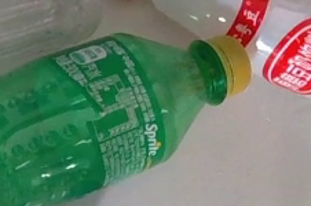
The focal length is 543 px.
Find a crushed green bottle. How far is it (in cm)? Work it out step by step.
Position in the image: (40, 137)
Edge pixels: (46, 58), (98, 189)
Size in the image = √((98 − 46)² + (189 − 58)²) = 141 px
Physical size ≈ 5.5 cm
Distance = focal length × physical size ÷ size in the image = 543 × 5.5 ÷ 141 = 21.2 cm
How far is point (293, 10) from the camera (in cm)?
26.3
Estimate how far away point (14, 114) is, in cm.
19.8
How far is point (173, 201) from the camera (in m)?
0.280
